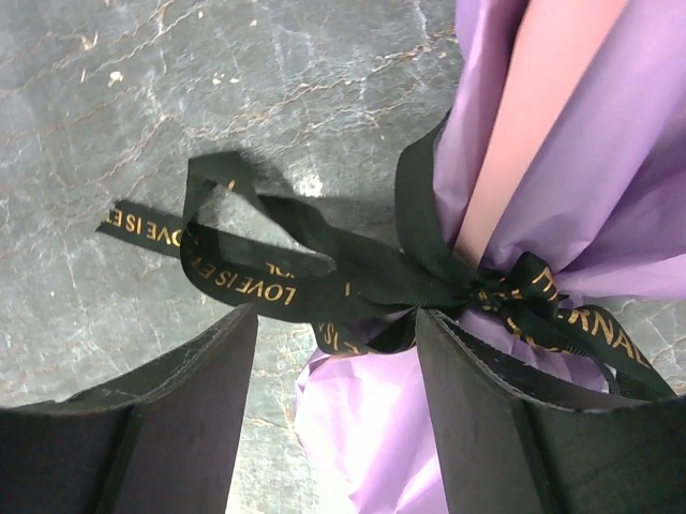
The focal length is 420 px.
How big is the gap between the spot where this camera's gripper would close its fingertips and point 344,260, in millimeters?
37

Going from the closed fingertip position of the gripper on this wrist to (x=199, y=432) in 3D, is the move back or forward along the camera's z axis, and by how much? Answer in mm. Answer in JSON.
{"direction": "back", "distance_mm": 59}

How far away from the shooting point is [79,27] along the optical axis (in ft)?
0.762

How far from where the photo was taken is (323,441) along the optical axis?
0.629 feet

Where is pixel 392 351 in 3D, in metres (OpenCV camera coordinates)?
(0.020, 0.036, 0.161)

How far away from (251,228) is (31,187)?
0.526 feet

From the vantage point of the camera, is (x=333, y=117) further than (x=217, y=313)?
No

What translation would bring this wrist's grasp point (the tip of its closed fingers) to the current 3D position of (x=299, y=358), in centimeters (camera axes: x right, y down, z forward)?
(-2.2, 3.7, 9.2)

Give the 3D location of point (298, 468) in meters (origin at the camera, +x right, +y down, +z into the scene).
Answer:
(-0.027, 0.131, 0.260)

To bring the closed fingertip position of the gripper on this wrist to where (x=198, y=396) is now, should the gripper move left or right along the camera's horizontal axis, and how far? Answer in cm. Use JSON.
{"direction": "left", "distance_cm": 2.9}

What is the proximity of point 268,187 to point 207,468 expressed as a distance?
0.153 metres

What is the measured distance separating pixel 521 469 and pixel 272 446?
226 mm

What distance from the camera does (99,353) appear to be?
0.942 feet

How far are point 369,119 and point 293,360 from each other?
0.139 meters

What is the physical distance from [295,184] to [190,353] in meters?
0.133

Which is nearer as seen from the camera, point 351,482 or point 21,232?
point 351,482

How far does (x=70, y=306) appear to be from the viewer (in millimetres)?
285

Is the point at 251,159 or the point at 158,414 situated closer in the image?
the point at 158,414

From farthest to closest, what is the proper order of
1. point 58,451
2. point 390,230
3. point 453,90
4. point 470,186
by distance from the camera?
point 390,230 → point 453,90 → point 470,186 → point 58,451

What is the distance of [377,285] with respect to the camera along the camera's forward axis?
157 millimetres

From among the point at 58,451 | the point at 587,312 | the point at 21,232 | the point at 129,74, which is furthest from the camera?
the point at 21,232

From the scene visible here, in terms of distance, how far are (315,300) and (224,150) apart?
0.096m

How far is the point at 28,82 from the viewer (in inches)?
9.90

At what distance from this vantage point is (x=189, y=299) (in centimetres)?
25.4

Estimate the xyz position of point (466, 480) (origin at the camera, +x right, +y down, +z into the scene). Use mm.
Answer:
(28, 50, 93)

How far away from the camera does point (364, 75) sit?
0.638 ft

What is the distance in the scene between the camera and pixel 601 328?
5.86 inches
